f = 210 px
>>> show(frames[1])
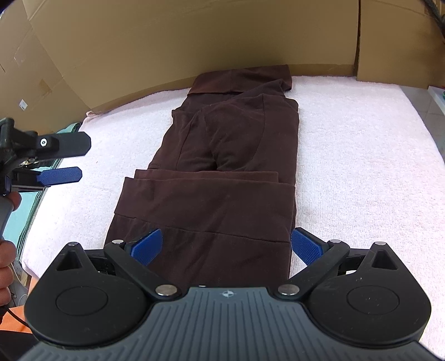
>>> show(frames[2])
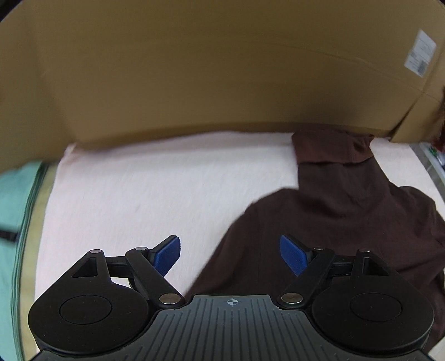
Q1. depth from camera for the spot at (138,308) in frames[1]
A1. 4.7 cm

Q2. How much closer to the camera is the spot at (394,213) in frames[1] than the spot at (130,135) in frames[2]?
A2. 17.0 cm

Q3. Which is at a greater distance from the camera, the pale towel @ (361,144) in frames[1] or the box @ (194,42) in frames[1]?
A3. The box

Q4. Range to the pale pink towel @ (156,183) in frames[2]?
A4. 30.2 cm

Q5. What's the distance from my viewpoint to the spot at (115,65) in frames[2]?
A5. 22.7 cm

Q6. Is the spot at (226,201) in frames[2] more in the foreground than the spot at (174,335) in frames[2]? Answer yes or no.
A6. No

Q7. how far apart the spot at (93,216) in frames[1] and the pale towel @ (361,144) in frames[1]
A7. 37.7 cm

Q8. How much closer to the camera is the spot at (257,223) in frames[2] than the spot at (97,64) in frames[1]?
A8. 7.5 cm

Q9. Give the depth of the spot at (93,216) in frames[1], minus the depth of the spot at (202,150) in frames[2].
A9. -7.9 cm

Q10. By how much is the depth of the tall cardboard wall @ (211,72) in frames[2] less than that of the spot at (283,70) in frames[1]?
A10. 4.1 cm

